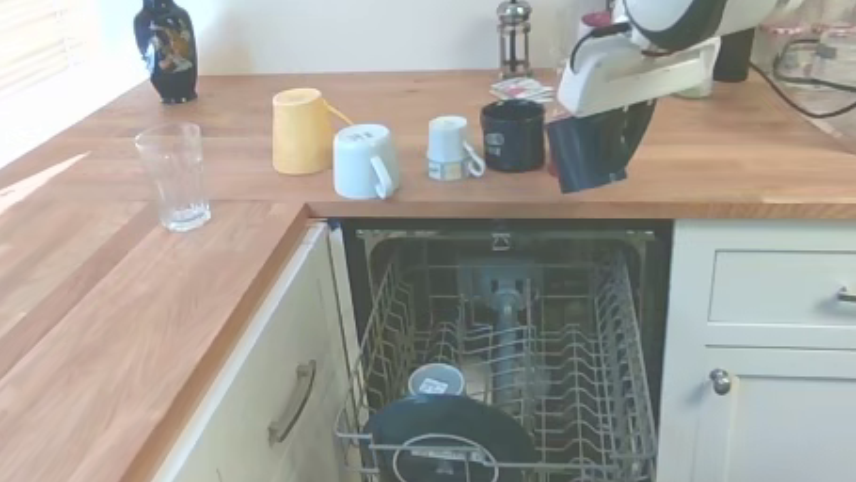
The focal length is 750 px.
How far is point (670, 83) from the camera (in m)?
0.84
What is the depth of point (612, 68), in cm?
78.2
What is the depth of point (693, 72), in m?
0.85
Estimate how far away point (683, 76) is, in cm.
84.4
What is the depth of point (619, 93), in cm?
80.6
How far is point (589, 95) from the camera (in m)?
0.78
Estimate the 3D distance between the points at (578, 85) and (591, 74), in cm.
1.8
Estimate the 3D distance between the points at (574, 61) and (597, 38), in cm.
3.2
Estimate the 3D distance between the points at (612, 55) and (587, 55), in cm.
2.6
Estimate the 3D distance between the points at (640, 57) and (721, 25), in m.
0.16
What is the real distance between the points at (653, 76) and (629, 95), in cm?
3.5
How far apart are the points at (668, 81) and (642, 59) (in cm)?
6.0
